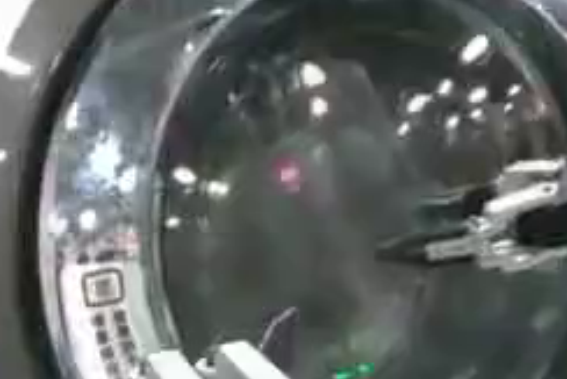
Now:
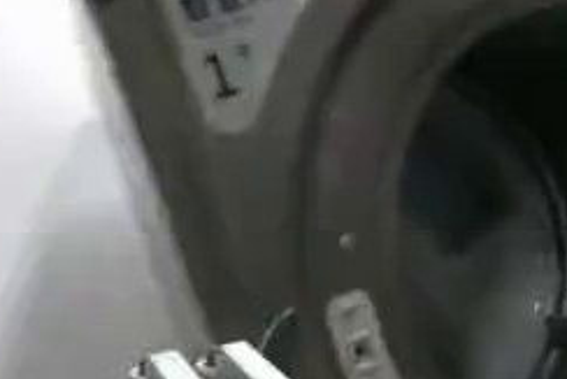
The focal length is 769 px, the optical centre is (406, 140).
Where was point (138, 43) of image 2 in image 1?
out of view
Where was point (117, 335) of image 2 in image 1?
out of view
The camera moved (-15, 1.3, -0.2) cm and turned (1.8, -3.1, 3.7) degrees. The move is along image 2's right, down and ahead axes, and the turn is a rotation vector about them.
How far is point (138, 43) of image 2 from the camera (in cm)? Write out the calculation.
Match in image 1: out of view, so can't triangulate
Depth by eye: about 52.1 cm
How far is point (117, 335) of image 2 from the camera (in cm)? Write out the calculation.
Match in image 1: out of view, so can't triangulate
Depth by eye: about 117.1 cm
